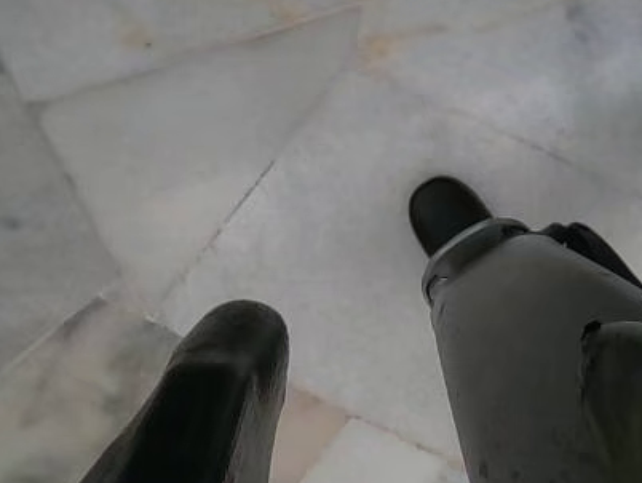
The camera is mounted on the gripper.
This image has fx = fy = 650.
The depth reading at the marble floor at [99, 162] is 67 cm.
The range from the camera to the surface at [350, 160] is 63 cm.
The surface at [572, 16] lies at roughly 58 cm from the camera.
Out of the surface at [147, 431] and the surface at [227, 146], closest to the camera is the surface at [147, 431].
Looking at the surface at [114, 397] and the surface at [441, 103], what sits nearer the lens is the surface at [441, 103].
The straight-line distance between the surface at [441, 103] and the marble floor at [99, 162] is 34 cm.
